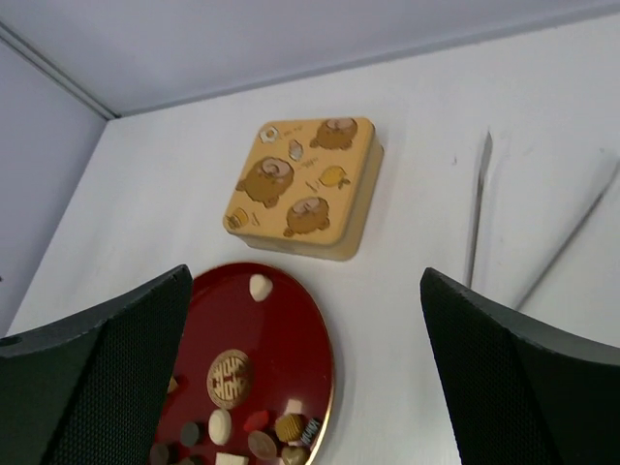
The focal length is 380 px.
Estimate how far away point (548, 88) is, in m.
0.46
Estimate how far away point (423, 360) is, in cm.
39.2
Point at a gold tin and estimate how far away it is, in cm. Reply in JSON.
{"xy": [302, 196], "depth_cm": 47.2}
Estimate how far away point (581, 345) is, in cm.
7.8
